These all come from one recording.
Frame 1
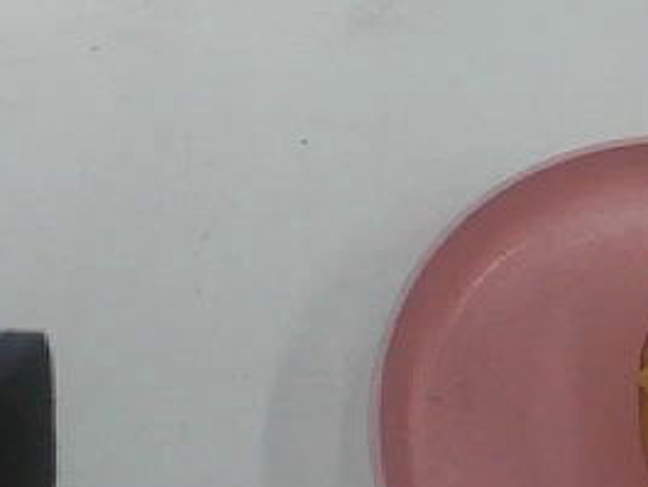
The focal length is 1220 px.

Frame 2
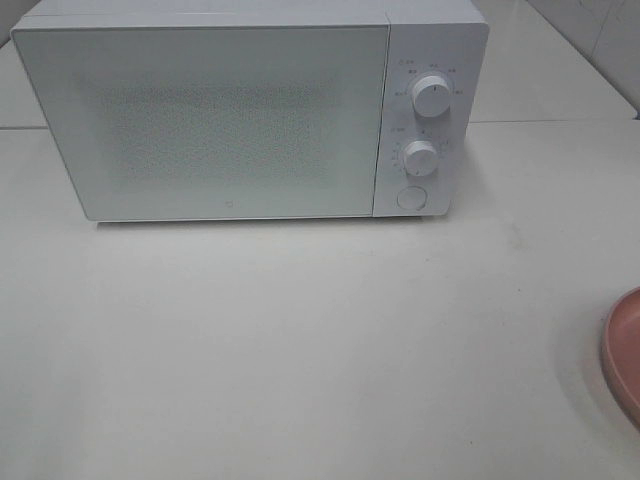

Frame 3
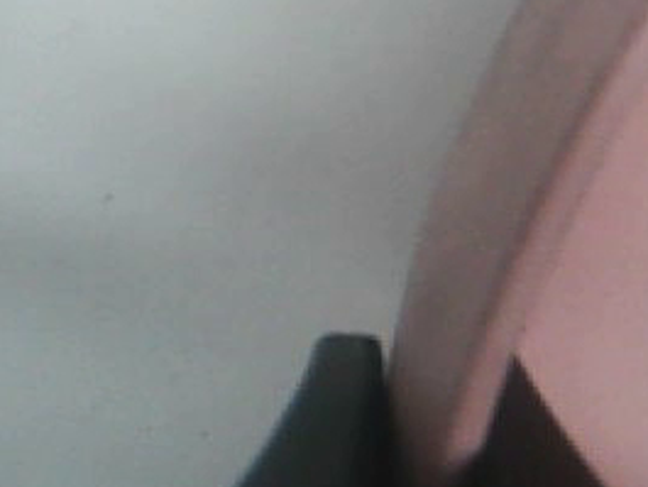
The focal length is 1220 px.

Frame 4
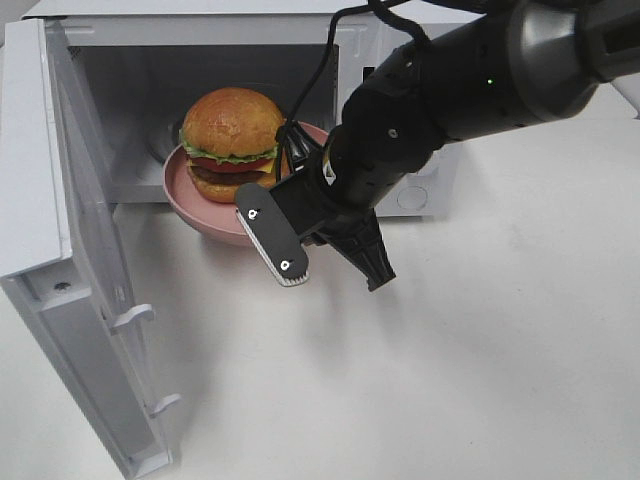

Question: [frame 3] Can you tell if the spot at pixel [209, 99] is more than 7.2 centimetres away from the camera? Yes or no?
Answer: yes

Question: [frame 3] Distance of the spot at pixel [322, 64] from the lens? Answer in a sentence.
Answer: It's roughly 18 centimetres from the lens.

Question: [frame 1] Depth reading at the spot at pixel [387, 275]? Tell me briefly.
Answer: About 41 centimetres.

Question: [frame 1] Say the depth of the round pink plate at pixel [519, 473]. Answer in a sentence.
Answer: That's 37 centimetres.

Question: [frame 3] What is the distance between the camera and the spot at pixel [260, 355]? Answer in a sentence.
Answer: The spot at pixel [260, 355] sits about 20 centimetres away.

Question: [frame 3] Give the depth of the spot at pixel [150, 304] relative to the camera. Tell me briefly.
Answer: Approximately 19 centimetres.

